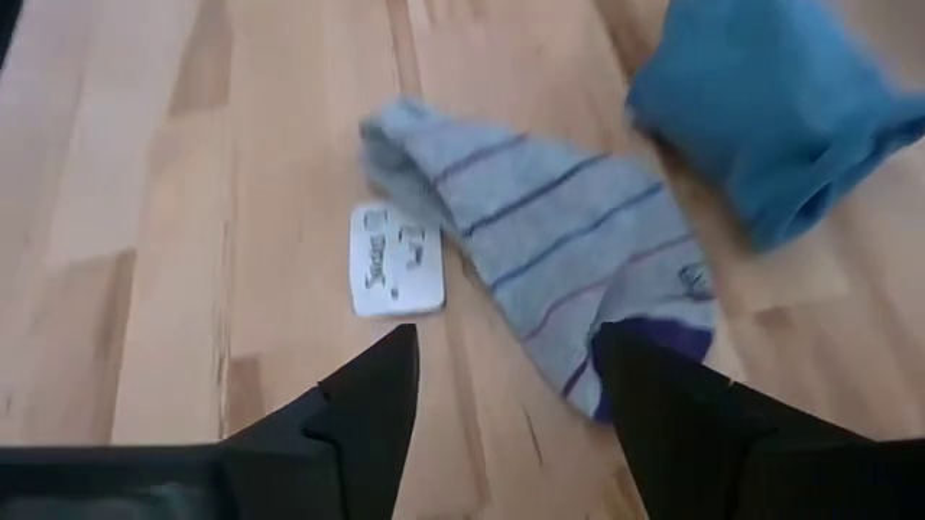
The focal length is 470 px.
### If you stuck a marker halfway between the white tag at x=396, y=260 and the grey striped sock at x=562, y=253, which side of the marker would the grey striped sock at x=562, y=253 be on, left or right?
right

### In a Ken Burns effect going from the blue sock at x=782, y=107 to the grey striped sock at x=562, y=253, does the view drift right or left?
left

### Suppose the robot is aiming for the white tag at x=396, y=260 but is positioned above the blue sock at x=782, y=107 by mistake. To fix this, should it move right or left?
left

